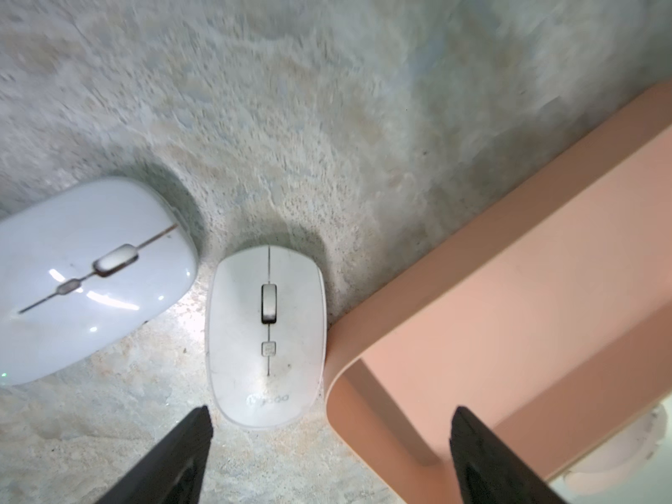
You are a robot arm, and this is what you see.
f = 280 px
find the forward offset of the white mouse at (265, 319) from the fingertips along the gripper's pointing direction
The white mouse at (265, 319): 5.0cm.
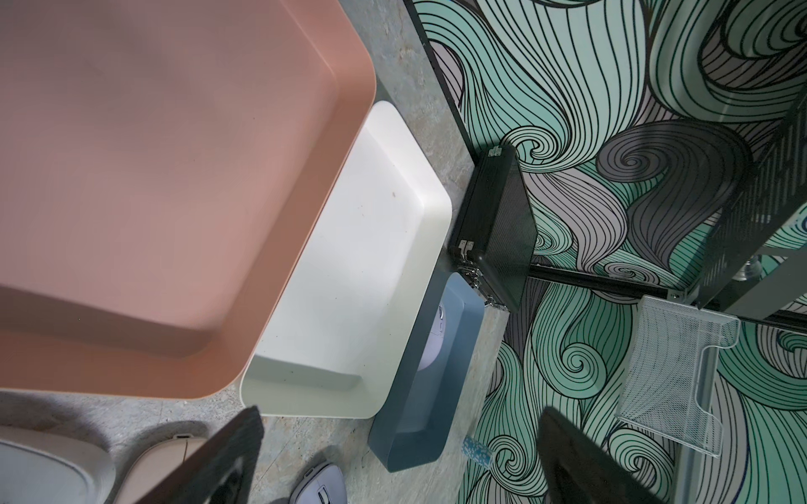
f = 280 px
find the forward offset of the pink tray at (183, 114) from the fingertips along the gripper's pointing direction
The pink tray at (183, 114): 13.5cm.
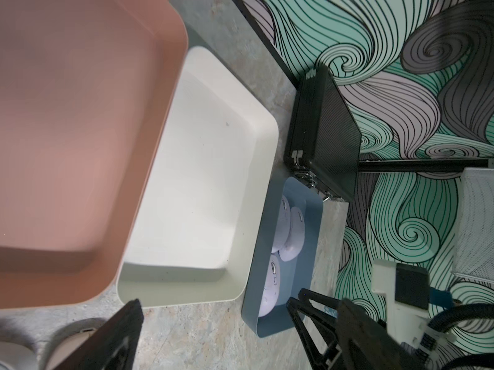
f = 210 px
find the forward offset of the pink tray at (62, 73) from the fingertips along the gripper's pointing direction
The pink tray at (62, 73): 14.0cm.
